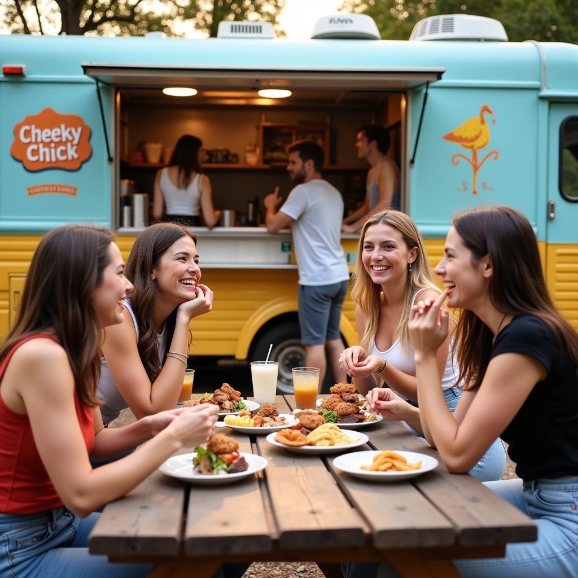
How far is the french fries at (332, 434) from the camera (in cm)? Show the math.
Edges: (306, 439), (352, 439)
Actual span ≈ 14.6 cm
Apparent span = 352 - 306 = 46 px
Focal length ≈ 750 px
Depth = focal length · actual span / apparent span = 750 · 14.6 / 46 = 238.0 cm
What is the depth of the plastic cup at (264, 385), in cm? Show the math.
Edges: (264, 361), (267, 403)
Actual span ≈ 17.6 cm
Apparent span = √((267 - 264)² + (403 - 361)²) = 42 px
Depth = focal length · actual span / apparent span = 750 · 17.6 / 42 = 314.3 cm
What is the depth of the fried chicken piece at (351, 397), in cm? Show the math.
Edges: (340, 396), (359, 398)
Actual span ≈ 7.3 cm
Apparent span = √((359 - 340)² + (398 - 396)²) = 19 px
Depth = focal length · actual span / apparent span = 750 · 7.3 / 19 = 288.2 cm
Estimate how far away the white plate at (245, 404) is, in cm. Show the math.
Edges: (219, 411), (260, 405)
Actual span ≈ 16.7 cm
Apparent span = √((260 - 219)² + (411 - 405)²) = 41 px
Depth = focal length · actual span / apparent span = 750 · 16.7 / 41 = 305.5 cm
